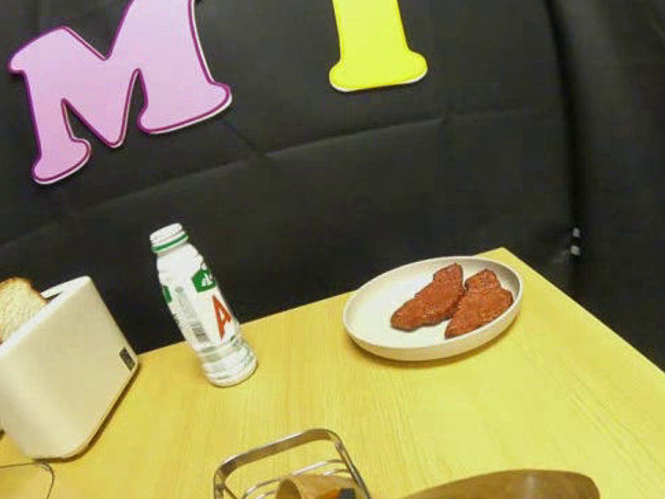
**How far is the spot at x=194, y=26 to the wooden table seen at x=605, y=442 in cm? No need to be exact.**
approx. 80 cm

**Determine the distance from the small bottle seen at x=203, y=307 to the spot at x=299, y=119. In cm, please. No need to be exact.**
approx. 38 cm

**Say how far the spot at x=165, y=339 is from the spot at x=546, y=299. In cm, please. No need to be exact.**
approx. 62 cm

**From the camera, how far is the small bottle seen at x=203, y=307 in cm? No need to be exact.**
approx. 46 cm

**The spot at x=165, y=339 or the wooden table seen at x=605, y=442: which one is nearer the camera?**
the wooden table seen at x=605, y=442

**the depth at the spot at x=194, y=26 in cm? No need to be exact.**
approx. 61 cm

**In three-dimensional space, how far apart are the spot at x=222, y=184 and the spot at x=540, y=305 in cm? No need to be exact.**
approx. 51 cm

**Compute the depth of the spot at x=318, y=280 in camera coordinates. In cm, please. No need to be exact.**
approx. 75 cm

